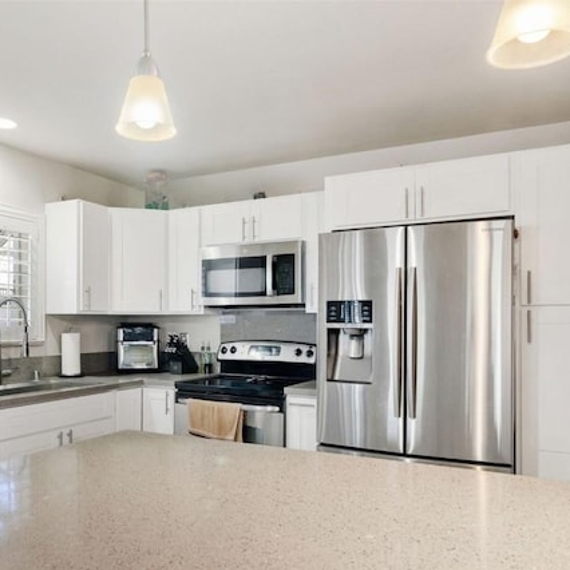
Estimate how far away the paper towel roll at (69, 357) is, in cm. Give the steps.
Edge pixels: (70, 332), (71, 376)
Actual size ~ 31.8 cm
Apparent size = sqrt((71 - 70)**2 + (376 - 332)**2) = 44 px
Focal length ~ 540 px
Depth = focal length * actual size / apparent size = 540 * 31.8 / 44 = 390.3 cm
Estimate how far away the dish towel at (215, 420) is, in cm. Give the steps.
Edge pixels: (187, 417), (243, 423)
Actual size ~ 34.6 cm
Apparent size = sqrt((243 - 187)**2 + (423 - 417)**2) = 56 px
Depth = focal length * actual size / apparent size = 540 * 34.6 / 56 = 333.6 cm
